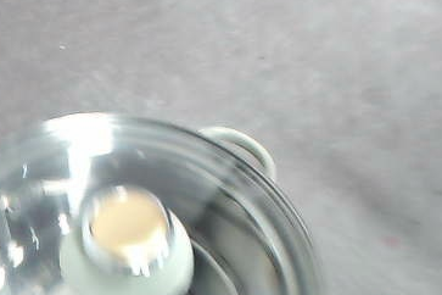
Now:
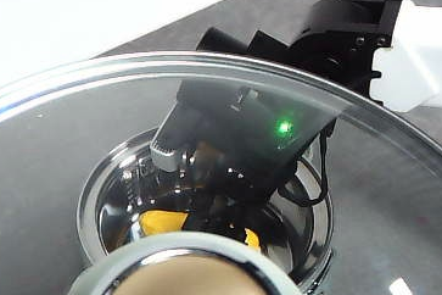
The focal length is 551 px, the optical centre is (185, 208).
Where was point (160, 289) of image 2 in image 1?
moved
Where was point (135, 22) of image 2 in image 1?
out of view
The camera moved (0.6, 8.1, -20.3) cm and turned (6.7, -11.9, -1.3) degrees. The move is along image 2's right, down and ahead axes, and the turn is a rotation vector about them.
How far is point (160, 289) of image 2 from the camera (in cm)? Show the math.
Same point in image 1: it moved, so can't triangulate
Estimated depth ≈ 10.5 cm
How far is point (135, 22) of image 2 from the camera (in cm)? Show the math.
Same point in image 1: out of view, so can't triangulate
Estimated depth ≈ 90.4 cm
